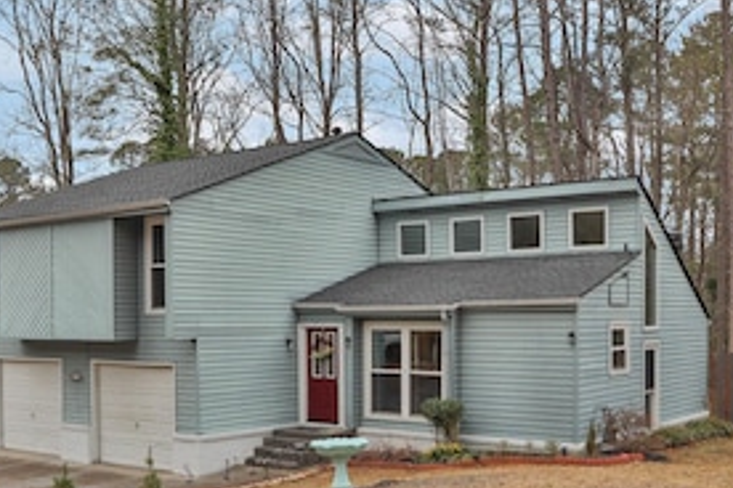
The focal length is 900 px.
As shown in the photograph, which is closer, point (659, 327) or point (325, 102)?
point (659, 327)

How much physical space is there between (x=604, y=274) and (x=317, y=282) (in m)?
5.56

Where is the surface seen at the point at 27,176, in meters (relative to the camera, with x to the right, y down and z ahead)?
(-16.28, -3.20, 43.06)

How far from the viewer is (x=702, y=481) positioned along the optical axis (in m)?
11.5

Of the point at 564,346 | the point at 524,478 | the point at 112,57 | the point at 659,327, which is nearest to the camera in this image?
the point at 524,478

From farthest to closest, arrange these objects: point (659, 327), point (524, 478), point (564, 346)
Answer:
point (659, 327), point (564, 346), point (524, 478)

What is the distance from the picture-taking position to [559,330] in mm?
14902

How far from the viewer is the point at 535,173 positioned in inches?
1143

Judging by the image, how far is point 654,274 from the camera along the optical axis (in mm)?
17684

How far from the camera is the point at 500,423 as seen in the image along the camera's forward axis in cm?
1532

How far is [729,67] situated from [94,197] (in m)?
14.7

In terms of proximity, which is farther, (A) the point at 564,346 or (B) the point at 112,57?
(B) the point at 112,57

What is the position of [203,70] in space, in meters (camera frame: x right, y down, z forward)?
(-4.96, -5.15, 27.72)

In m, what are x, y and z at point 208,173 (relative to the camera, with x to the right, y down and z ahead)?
(-3.02, -1.30, 17.27)

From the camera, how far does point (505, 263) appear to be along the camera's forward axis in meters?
17.7

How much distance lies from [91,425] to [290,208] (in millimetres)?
5754

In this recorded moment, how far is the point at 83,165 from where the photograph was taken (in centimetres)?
2830

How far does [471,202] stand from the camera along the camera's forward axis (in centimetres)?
1858

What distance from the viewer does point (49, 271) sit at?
16871 mm

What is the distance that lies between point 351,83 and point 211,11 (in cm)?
475

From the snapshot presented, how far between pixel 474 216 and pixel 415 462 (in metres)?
5.81

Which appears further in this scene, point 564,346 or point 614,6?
point 614,6

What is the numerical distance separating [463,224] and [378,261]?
2099 millimetres
